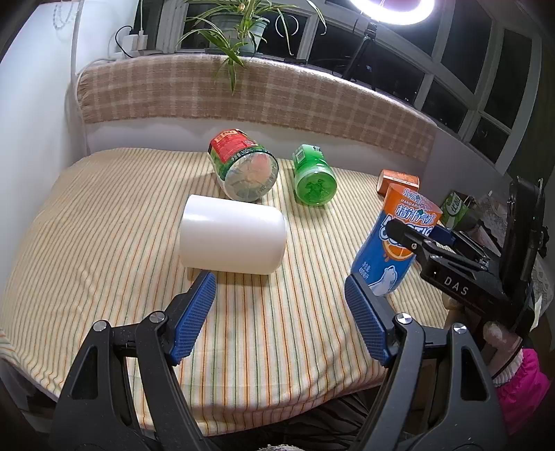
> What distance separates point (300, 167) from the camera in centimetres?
31.7
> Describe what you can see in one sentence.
Black gripper fingers reach over a table with a striped cloth that holds a white cylinder, colourful cans and a blue and orange container by another black gripper on the right, with a potted plant and windows behind.
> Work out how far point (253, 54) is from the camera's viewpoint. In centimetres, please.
37.8
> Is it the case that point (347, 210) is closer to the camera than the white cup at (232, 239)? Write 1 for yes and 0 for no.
0
